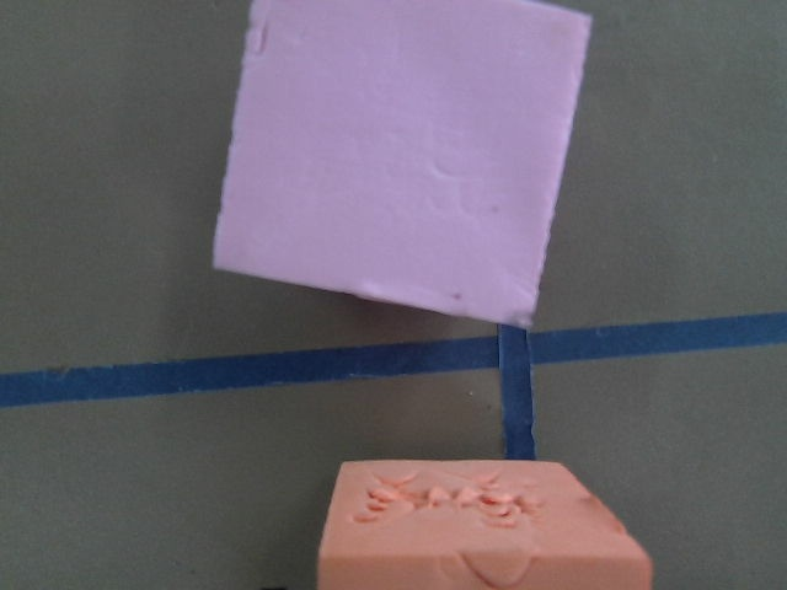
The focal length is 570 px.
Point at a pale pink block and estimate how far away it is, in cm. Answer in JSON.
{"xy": [395, 159], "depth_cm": 10.6}
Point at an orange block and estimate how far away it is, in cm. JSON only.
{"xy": [480, 542], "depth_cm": 10.6}
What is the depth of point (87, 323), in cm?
16.4
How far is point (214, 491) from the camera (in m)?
0.170
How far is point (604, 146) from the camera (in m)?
0.169
